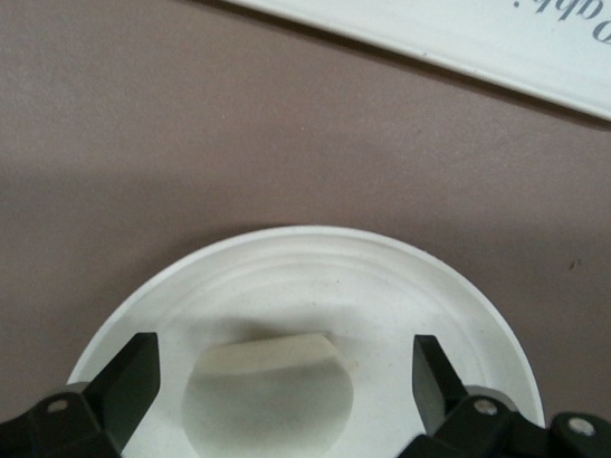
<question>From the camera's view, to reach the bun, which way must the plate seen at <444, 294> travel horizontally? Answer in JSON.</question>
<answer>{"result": "left"}</answer>
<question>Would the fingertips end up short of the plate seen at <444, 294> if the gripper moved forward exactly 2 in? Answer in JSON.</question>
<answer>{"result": false}</answer>
